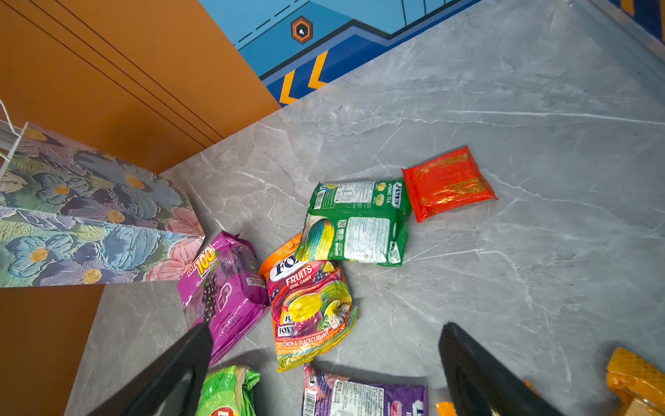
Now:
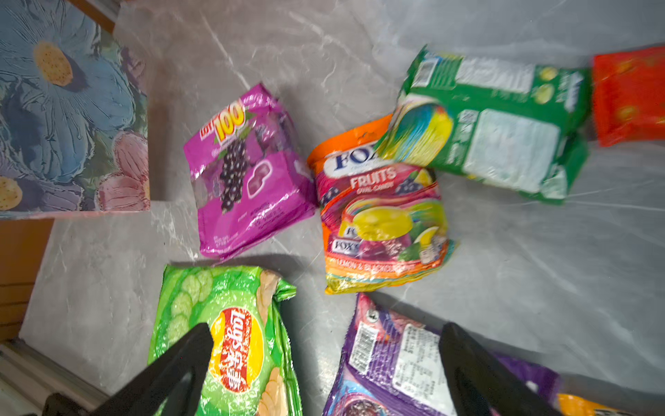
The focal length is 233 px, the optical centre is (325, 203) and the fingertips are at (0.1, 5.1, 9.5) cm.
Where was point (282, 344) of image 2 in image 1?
out of view
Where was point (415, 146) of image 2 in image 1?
[316, 249]
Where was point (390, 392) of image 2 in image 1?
out of view
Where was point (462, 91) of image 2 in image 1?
[338, 208]
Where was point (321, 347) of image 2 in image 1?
out of view
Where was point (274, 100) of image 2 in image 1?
[234, 237]
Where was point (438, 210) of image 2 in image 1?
[339, 287]
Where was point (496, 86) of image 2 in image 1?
[355, 200]
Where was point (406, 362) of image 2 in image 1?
[335, 411]
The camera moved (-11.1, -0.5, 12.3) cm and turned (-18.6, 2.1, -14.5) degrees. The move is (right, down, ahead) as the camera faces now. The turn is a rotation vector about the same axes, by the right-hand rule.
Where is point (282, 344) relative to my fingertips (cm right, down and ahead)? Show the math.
Same point in image 1: out of view, so can't triangulate
Depth by eye ≈ 23.4 cm
Right of the camera ≈ -4.3 cm
Down from the camera ≈ 13.2 cm
From the fingertips = (right, down, depth) - fingertips = (-4.3, 13.2, 23.4) - (0.1, 5.1, 9.5) = (-4.4, 8.1, 13.9) cm
Between the fingers? no
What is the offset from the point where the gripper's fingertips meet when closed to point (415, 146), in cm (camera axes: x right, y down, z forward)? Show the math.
Same point in image 1: (316, 249)
Lens distortion: small
Corrected for the turn = (316, 249) rotated by (18.6, -2.1, 14.5) degrees = (306, 169)
Parallax in x = 306 - 415 = -109 px
Pixels from centre = 306 - 325 = -19 px
Depth = (focal length * move right - pixels from centre * move ahead) / parallax = (233 * (-11.1) - (-19) * 12.3) / (-109) = (-2586.3 - (-233.7)) / (-109) = -2352.6 / (-109) = 21.6 cm
Right of the camera ≈ 8.4 cm
Down from the camera ≈ -5.0 cm
From the fingertips = (right, down, depth) - fingertips = (8.4, -5.0, 21.6) - (0.1, 5.1, 9.5) = (8.3, -10.1, 12.1) cm
Between the fingers? no
